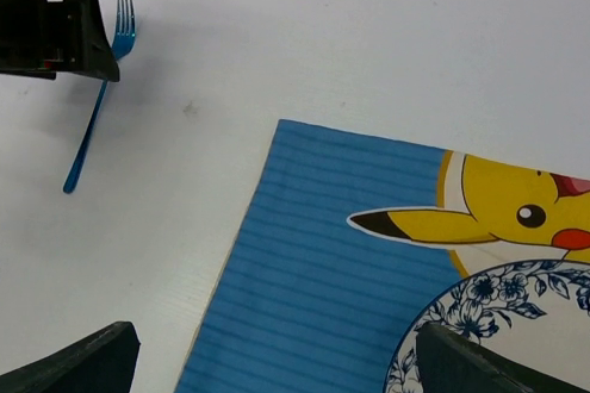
From the camera's view, does the blue-flowered white plate at (540, 341) sit to the right or to the left of the fork at (80, 162)?
right
Direction in the image for moving the blue-flowered white plate at (540, 341) to the fork at (80, 162)? Answer up or down.
up
Is a 20 cm forward movement of the gripper going to overshoot the fork at (80, 162) with the fingertips?
no
Will moving the gripper forward by 7 cm undershoot the blue-flowered white plate at (540, 341) at the fingertips?
yes
